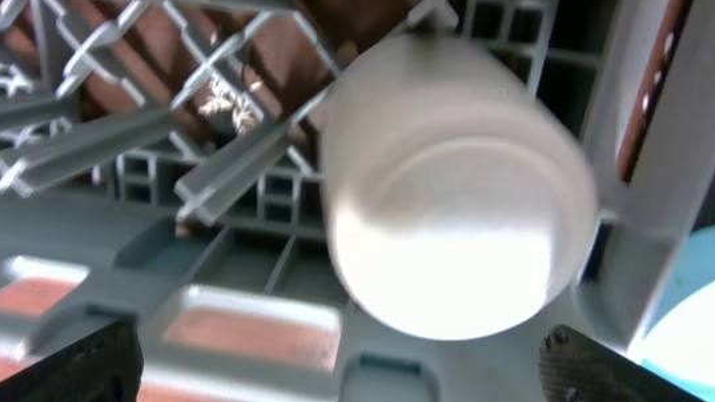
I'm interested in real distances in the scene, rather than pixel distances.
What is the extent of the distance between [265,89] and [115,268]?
0.308ft

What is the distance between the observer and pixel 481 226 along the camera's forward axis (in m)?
0.091

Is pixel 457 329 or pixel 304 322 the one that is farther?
pixel 304 322

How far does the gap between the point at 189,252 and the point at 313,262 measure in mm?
56

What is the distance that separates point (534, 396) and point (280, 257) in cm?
10.4

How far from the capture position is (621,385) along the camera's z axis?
0.071 m

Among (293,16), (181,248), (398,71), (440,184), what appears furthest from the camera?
(181,248)

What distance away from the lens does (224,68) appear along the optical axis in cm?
16.9

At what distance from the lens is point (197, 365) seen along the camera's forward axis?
0.414 feet

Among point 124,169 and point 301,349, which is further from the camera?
point 124,169

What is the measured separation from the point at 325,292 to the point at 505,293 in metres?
0.083

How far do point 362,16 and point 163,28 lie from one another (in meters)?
0.086

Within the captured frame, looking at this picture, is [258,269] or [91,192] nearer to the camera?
[258,269]

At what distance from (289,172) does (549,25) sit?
11.3 centimetres

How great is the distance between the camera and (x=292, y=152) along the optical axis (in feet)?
0.593

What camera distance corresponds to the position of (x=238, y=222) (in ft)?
0.641

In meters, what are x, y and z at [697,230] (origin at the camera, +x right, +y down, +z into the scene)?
(0.144, 0.013, 0.188)

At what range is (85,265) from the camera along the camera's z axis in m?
0.159

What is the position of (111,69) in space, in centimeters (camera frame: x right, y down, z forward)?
(-10.1, -5.4, 17.1)

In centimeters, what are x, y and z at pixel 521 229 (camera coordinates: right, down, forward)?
(3.4, 0.6, 9.1)

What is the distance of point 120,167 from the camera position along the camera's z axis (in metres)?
0.193

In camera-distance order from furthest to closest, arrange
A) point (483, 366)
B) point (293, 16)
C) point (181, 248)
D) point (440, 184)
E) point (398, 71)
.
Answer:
point (181, 248) → point (293, 16) → point (483, 366) → point (398, 71) → point (440, 184)

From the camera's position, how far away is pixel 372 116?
0.103m
